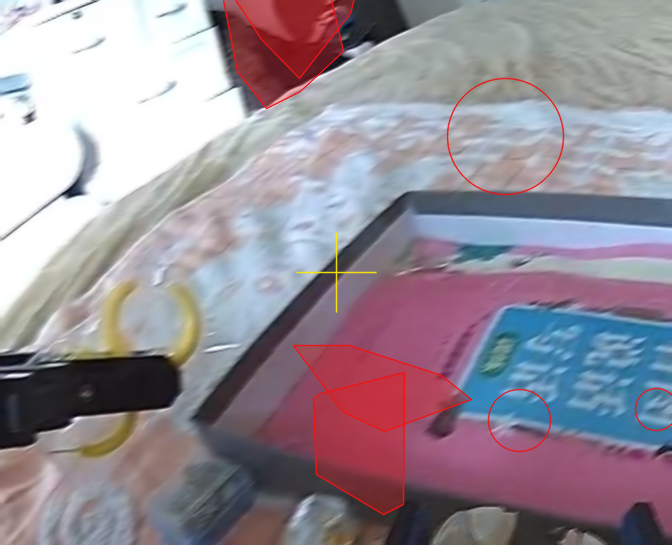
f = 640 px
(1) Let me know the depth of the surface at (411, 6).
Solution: 3027 millimeters
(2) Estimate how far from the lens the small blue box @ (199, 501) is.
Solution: 268 millimeters
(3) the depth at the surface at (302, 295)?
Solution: 363 millimeters
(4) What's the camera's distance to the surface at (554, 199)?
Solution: 380 millimeters
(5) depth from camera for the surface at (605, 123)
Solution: 567 millimeters
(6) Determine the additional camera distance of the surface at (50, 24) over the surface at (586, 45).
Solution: 455 millimeters
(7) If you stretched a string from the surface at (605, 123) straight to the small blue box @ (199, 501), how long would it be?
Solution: 501 millimeters
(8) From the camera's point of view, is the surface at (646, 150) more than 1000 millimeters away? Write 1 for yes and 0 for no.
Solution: 0
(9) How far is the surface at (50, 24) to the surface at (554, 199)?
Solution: 1390 millimeters
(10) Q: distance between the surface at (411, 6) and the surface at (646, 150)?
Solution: 2822 millimeters
